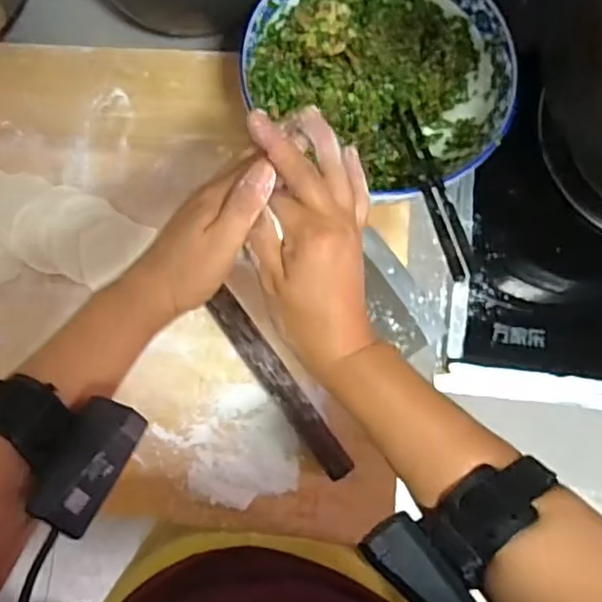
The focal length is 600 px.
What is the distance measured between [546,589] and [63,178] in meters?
0.50

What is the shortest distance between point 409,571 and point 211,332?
27.7 cm

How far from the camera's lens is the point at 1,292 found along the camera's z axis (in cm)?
54.4

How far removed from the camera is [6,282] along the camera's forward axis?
0.55 metres

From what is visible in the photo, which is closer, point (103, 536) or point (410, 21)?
point (410, 21)

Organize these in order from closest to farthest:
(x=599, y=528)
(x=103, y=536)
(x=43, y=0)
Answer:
(x=599, y=528) < (x=43, y=0) < (x=103, y=536)

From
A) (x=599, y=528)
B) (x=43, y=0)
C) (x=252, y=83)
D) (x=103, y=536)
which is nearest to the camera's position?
(x=599, y=528)

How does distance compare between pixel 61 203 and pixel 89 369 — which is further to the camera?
pixel 61 203

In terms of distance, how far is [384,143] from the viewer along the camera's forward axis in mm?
562

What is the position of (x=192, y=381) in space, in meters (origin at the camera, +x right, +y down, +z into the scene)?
(-0.102, 0.074, 0.542)

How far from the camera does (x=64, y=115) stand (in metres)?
0.57

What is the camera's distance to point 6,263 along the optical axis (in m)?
0.55

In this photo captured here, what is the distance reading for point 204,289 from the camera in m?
0.37

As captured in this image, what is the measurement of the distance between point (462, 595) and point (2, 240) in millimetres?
480

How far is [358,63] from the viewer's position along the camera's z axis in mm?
527

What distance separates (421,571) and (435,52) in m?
0.42

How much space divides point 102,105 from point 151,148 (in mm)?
67

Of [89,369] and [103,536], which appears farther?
[103,536]

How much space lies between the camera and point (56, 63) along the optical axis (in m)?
0.57

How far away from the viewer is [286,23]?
0.55 m

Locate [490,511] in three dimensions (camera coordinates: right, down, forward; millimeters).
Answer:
(99, 114, 343)

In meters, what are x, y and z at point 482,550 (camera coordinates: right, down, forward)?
(0.095, 0.135, 0.342)

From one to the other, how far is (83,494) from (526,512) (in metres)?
0.23
